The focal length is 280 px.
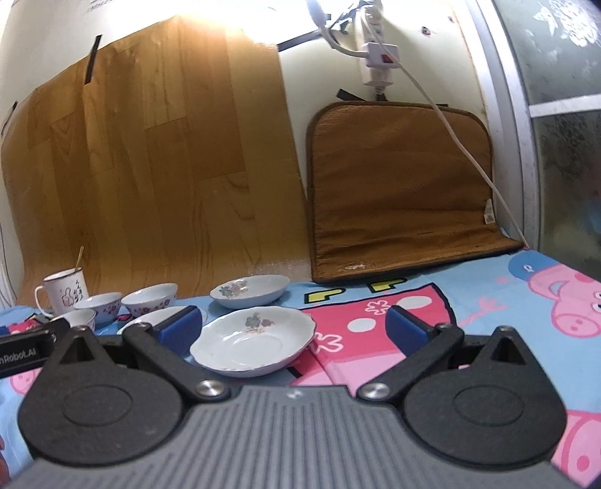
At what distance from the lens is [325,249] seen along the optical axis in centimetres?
46.4

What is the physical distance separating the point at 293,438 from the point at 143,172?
0.521 metres

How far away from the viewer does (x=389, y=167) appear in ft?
1.423

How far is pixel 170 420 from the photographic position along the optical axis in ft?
0.139

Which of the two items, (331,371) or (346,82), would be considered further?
(346,82)

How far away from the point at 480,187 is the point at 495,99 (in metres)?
0.186

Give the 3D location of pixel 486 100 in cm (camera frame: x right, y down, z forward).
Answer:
(39.4, -28.8, 41.7)

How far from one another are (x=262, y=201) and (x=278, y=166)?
65 millimetres

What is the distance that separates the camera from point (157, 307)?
0.336m

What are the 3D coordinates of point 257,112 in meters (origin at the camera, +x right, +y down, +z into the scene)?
(-0.059, -0.216, 0.431)

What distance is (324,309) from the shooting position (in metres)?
0.316

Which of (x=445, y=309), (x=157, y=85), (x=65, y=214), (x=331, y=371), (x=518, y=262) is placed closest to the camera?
(x=331, y=371)

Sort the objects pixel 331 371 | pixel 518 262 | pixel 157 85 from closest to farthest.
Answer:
pixel 331 371 → pixel 518 262 → pixel 157 85

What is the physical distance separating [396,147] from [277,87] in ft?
0.729

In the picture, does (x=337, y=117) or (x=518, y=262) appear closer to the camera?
(x=518, y=262)

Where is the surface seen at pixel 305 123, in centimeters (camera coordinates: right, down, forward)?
(2.0, -19.6, 43.9)

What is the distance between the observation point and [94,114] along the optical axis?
1.378 ft

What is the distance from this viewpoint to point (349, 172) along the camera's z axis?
439mm

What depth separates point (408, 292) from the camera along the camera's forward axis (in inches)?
12.22

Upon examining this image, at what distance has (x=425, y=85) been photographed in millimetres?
425

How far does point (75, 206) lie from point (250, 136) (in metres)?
0.407

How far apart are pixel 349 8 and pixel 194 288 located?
0.572 meters

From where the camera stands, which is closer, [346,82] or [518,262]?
[518,262]
